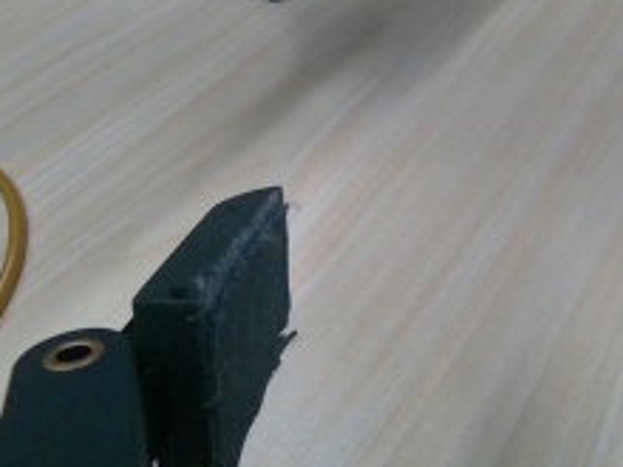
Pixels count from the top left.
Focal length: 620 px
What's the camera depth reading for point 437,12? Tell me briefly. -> Approximately 12.0 in.
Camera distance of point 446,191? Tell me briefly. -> I'd say 9.0 in.
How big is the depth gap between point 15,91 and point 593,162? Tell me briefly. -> by 3.0 in
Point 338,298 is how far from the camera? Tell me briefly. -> About 8.2 in.
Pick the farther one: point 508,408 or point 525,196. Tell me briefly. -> Point 525,196 lies farther out.
